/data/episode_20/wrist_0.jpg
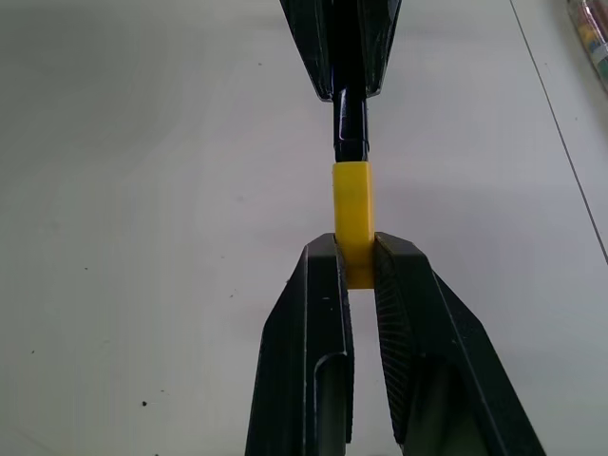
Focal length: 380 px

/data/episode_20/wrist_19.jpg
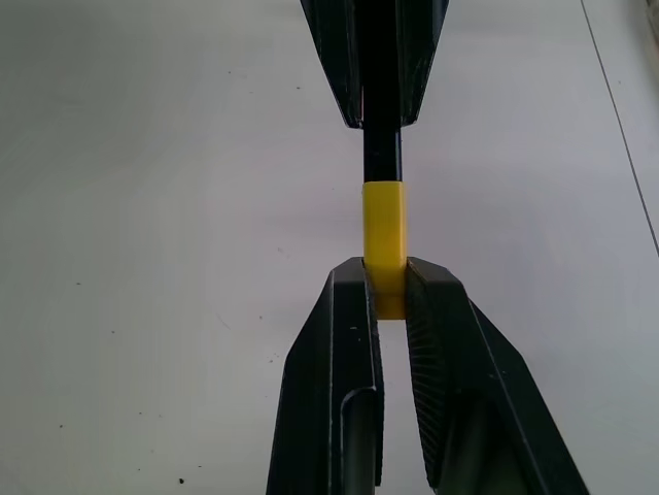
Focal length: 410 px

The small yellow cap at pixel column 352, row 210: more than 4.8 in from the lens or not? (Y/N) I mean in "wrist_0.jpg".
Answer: N
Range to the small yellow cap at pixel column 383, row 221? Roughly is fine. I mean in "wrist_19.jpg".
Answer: About 4 in
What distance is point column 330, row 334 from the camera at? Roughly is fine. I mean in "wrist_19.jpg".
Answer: About 3 in
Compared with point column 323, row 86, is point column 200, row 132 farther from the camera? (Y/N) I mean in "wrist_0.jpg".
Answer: Y
